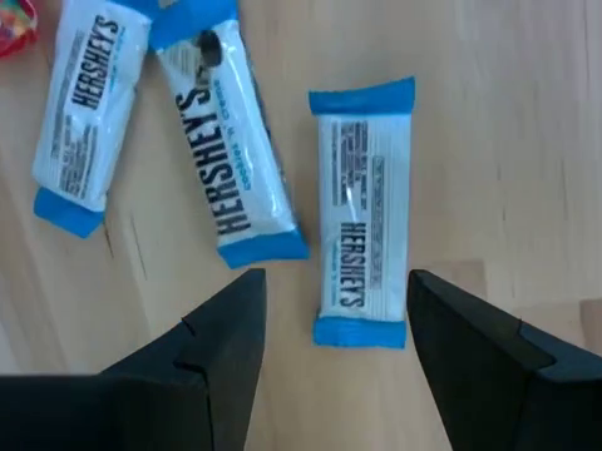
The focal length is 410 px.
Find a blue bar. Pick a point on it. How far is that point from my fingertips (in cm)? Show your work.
Where the fingertips would meet: pixel (348, 292), depth ≈ 10.9 cm
Blue bar: pixel (360, 212), depth ≈ 13.6 cm
Forward = object depth − fingertip depth = 13.6 − 10.9 = 2.7 cm
Right of the fingertips ≈ 0.7 cm
Down from the fingertips ≈ -2.2 cm
Distance = √(forward² + right² + down²) = √(2.7² + 0.7² + (-2.2)²) = 3.6 cm
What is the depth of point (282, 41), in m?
0.137
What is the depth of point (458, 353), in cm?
8.1
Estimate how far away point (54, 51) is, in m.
0.140
